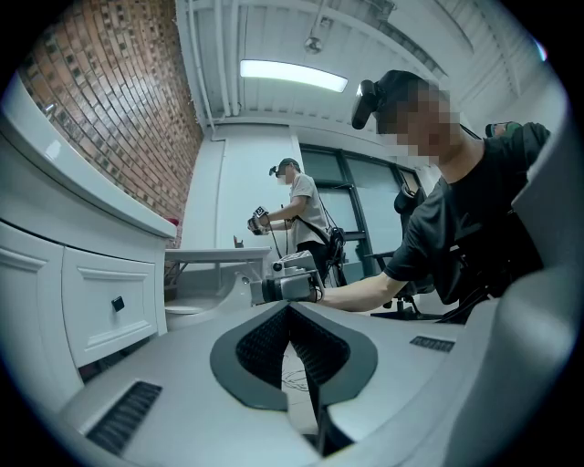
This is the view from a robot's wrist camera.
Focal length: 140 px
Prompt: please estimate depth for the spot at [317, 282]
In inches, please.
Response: 9.7 in.

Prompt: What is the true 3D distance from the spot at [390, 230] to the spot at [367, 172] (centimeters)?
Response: 119.9 cm.

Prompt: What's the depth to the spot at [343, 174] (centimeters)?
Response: 222.0 cm.

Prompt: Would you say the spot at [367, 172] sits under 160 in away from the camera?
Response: Yes.

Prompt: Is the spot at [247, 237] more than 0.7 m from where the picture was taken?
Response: Yes.

